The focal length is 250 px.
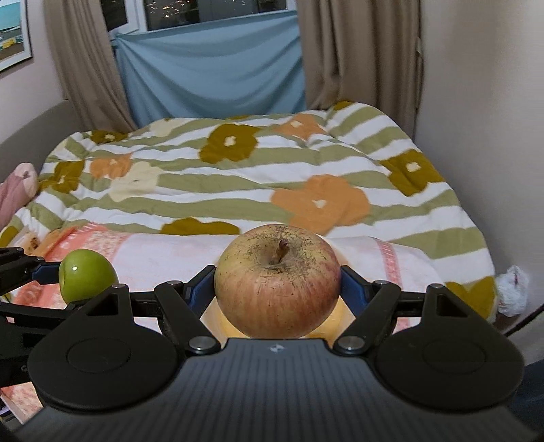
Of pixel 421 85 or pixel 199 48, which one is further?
pixel 199 48

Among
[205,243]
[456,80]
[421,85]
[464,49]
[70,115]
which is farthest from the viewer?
[70,115]

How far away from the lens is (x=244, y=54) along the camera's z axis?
1.227 meters

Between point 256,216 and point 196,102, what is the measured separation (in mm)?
1083

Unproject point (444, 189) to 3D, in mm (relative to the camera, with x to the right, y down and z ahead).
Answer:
(501, -66, 631)

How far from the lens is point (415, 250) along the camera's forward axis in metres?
0.359

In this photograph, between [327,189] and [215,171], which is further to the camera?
[215,171]

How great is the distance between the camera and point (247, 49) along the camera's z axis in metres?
1.205

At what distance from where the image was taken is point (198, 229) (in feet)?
2.255

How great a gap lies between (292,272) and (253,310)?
0.081 ft

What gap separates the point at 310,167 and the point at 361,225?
10.72 inches

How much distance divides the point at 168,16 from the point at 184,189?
1.159 metres

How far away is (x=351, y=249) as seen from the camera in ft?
1.190

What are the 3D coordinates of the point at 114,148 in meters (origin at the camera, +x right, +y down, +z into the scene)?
(-0.867, -0.340, 1.129)

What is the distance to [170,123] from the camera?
1188 millimetres

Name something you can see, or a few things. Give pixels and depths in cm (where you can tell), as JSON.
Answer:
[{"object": "striped flowered quilt", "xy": [238, 177], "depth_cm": 83.5}, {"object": "green apple", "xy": [87, 281]}, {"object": "red-yellow apple", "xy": [277, 281], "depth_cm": 10.8}, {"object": "plate", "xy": [213, 323], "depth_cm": 27.0}]

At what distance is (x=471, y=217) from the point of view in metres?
0.814

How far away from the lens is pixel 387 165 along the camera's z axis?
832mm
